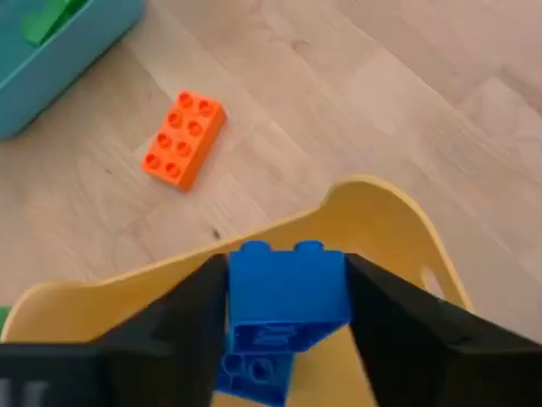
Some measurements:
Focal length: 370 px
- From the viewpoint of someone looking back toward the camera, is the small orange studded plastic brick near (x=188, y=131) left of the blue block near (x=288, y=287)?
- no
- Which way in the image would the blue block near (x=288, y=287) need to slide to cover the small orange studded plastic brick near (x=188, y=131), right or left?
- left
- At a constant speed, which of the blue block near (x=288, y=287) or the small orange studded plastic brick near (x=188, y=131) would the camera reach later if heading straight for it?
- the small orange studded plastic brick
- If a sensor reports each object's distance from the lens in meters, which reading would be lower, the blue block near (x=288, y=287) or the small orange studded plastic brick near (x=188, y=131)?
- the blue block
